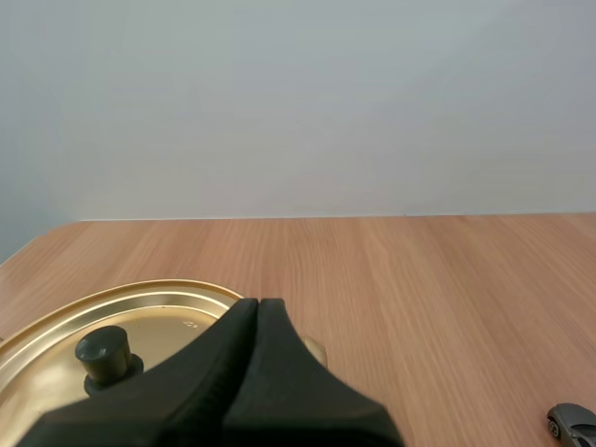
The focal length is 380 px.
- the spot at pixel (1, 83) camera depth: 42.4 centimeters.
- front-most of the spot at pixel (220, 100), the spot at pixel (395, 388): The spot at pixel (395, 388).
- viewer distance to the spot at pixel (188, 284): 25.5 centimeters.
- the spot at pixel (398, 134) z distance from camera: 44.5 centimeters.
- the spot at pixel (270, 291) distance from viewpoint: 36.6 centimeters.
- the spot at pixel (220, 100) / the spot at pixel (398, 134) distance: 21.2 centimeters.
